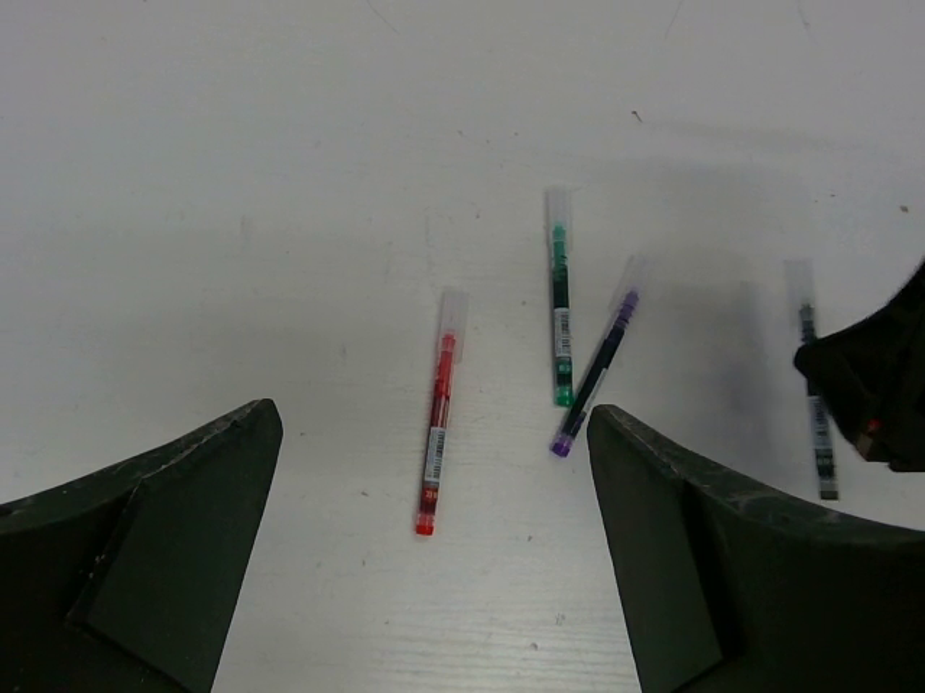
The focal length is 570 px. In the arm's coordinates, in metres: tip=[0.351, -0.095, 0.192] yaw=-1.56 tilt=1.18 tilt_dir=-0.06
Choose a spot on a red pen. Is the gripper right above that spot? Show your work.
Red pen: pixel (454, 306)
Spot straight below the gripper: (393, 472)
Offset right in the picture ≈ 0.033 m
Offset up in the picture ≈ 0.098 m
Picture right, in the arm's axes = (cos(yaw), sin(yaw)) = (cos(-1.56), sin(-1.56)) = (0.011, -1.000)
Picture up, in the arm's axes = (-sin(yaw), cos(yaw)) = (1.000, 0.011)
Move = offset right * picture right + offset up * picture up = 0.033 * (0.011, -1.000) + 0.098 * (1.000, 0.011) = (0.098, -0.032) m
Goal = tip + move = (0.351, -0.095) + (0.098, -0.032) = (0.449, -0.127) m
Length of the move = sqrt(0.098^2 + (-0.032)^2) = 0.103 m
Lined up (within 0.02 m)? 0.103 >= 0.02, so no
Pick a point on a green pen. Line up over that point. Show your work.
Green pen: pixel (557, 195)
Spot straight below the gripper: (393, 472)
Offset right in the picture ≈ 0.099 m
Offset up in the picture ≈ 0.178 m
Picture right, in the arm's axes = (cos(yaw), sin(yaw)) = (cos(-1.56), sin(-1.56)) = (0.011, -1.000)
Picture up, in the arm's axes = (-sin(yaw), cos(yaw)) = (1.000, 0.011)
Move = offset right * picture right + offset up * picture up = 0.099 * (0.011, -1.000) + 0.178 * (1.000, 0.011) = (0.179, -0.097) m
Goal = tip + move = (0.351, -0.095) + (0.179, -0.097) = (0.530, -0.192) m
Length of the move = sqrt(0.179^2 + (-0.097)^2) = 0.204 m
Lined up before the move (within 0.02 m)? 0.204 >= 0.02, so no
